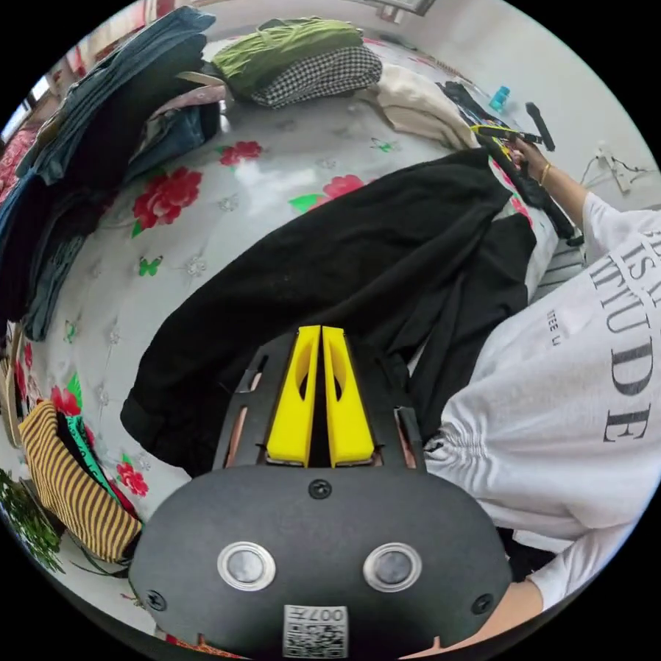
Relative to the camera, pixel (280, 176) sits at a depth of 28.3 cm.
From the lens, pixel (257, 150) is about 27.6 cm away.
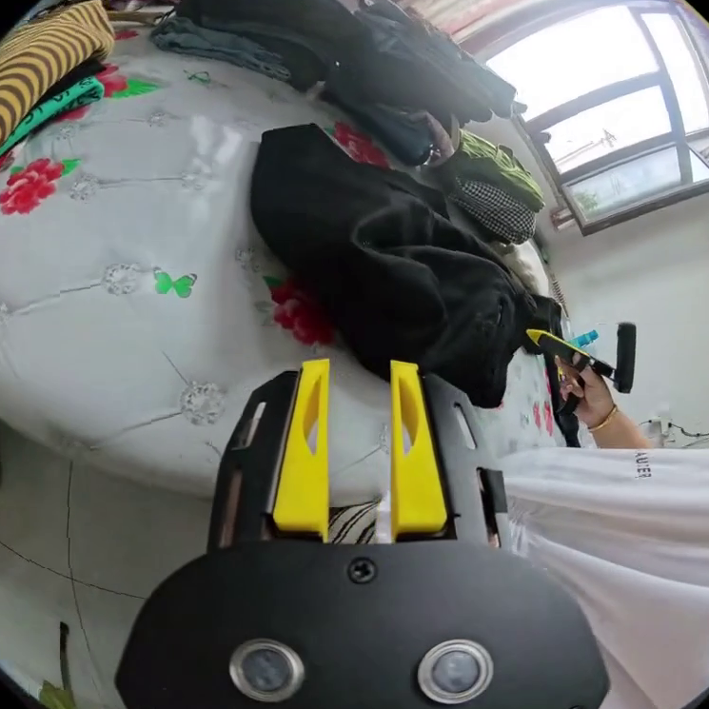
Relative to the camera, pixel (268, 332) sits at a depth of 22.6 cm.
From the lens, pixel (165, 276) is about 17.8 cm away.
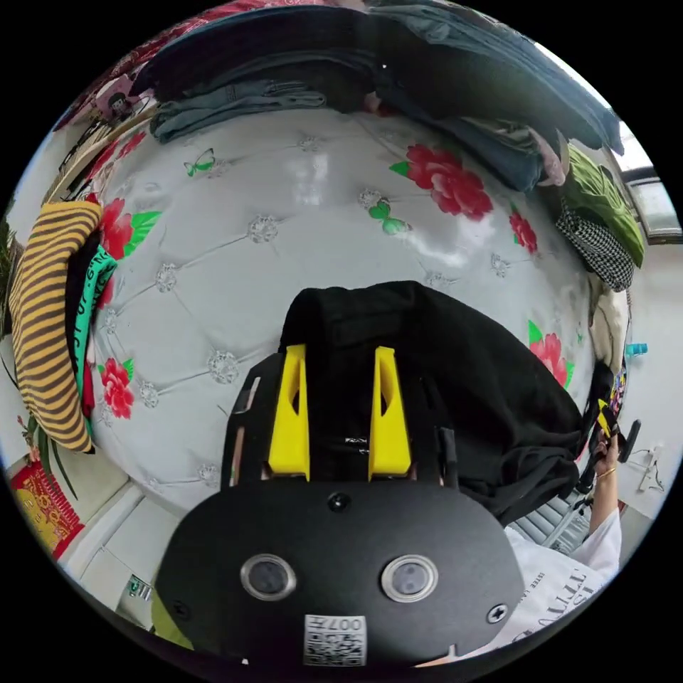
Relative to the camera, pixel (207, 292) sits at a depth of 16.5 cm.
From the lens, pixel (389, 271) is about 19.1 cm away.
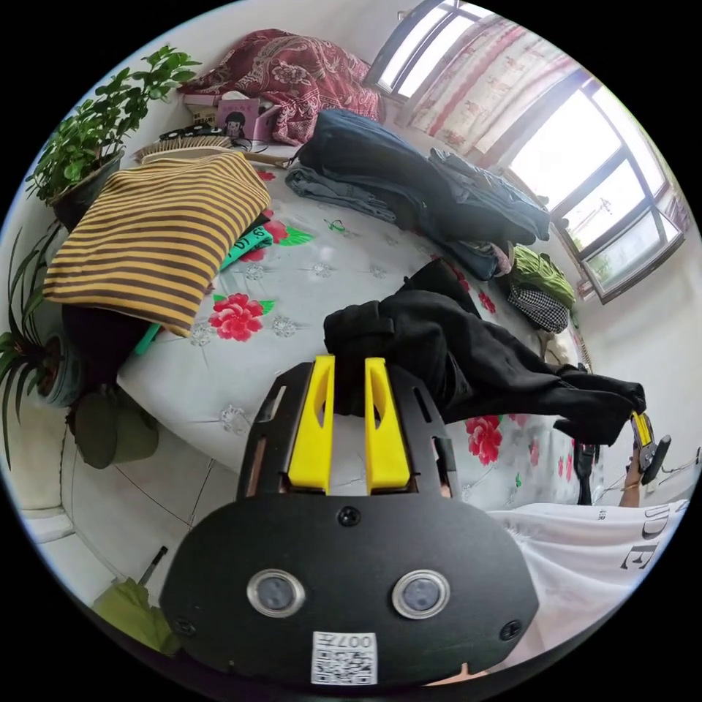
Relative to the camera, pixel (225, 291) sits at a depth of 26.4 cm.
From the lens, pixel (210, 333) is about 23.1 cm away.
